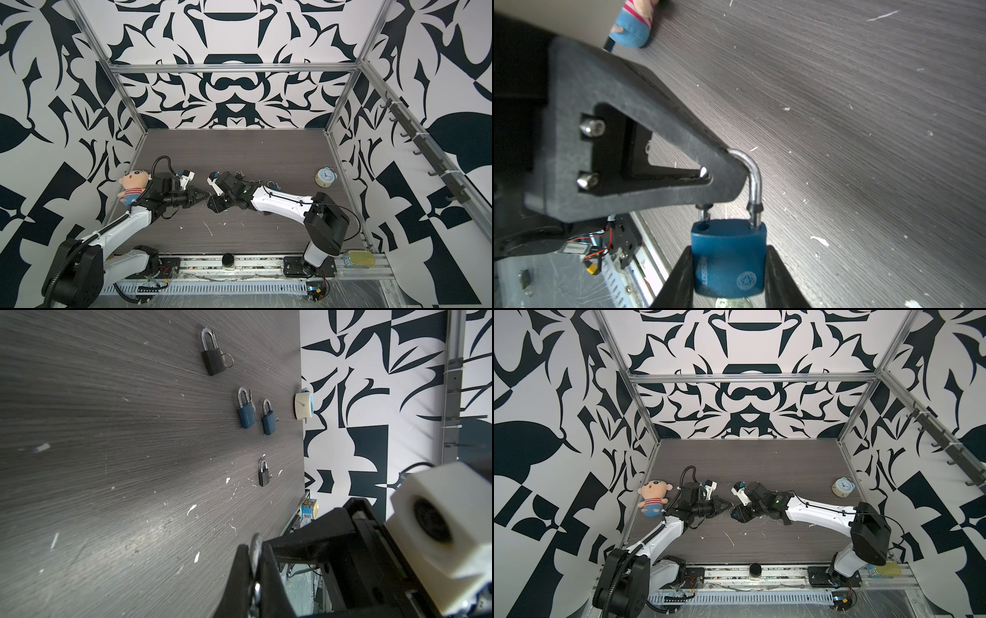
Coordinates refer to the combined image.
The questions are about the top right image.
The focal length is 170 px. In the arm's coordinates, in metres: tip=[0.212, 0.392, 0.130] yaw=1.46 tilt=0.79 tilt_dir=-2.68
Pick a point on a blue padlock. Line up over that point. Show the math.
Blue padlock: at (729, 266)
Spot straight below the gripper: (727, 254)
Error right in the picture ≈ 0.007 m
Error up in the picture ≈ -0.001 m
Picture right, in the arm's axes = (cos(yaw), sin(yaw)) = (cos(1.46), sin(1.46)) = (0.111, 0.994)
Picture up, in the arm's axes = (-sin(yaw), cos(yaw)) = (-0.994, 0.111)
Move = error right × picture right + error up × picture up = 0.007 × (0.111, 0.994) + (-0.001) × (-0.994, 0.111) = (0.002, 0.007) m
Goal = tip + move = (0.212, 0.392) + (0.002, 0.007) = (0.214, 0.399) m
Distance to move = √(0.002² + 0.007²) = 0.007 m
Already lined up (within 0.02 m)? 0.007 < 0.02, so yes
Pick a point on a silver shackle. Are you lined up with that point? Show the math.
Silver shackle: at (753, 173)
Spot straight below the gripper: (727, 254)
Error right in the picture ≈ 0.021 m
Error up in the picture ≈ 0.040 m
Picture right, in the arm's axes = (cos(yaw), sin(yaw)) = (cos(1.46), sin(1.46)) = (0.111, 0.994)
Picture up, in the arm's axes = (-sin(yaw), cos(yaw)) = (-0.994, 0.111)
Move = error right × picture right + error up × picture up = 0.021 × (0.111, 0.994) + 0.040 × (-0.994, 0.111) = (-0.037, 0.025) m
Goal = tip + move = (0.212, 0.392) + (-0.037, 0.025) = (0.175, 0.417) m
Distance to move = √((-0.037)² + 0.025²) = 0.045 m
Lined up (within 0.02 m)? 0.045 ≥ 0.02, so no
